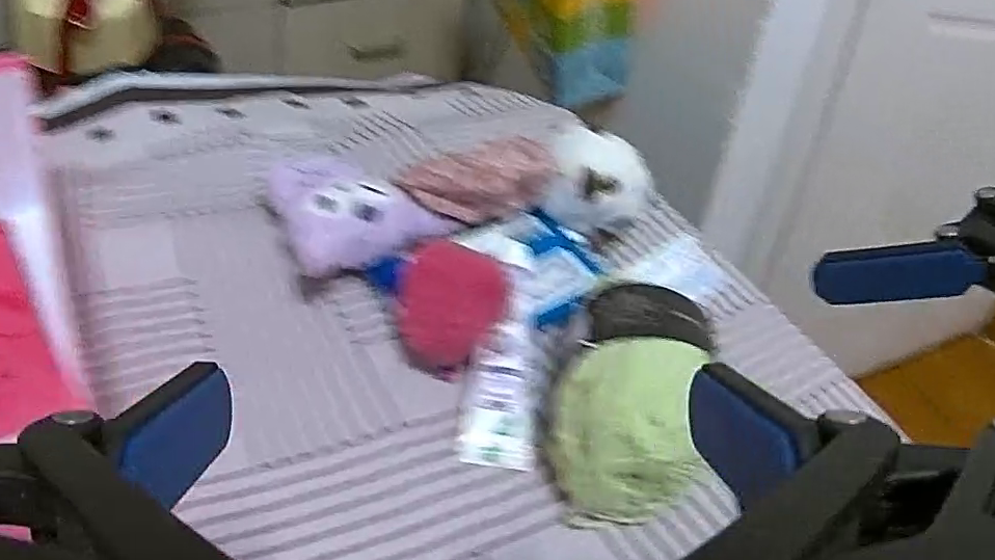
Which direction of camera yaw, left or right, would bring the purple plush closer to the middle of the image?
left
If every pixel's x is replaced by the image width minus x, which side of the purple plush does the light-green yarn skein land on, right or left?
left
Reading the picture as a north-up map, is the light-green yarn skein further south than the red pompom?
yes
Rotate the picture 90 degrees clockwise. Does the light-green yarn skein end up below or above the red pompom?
below
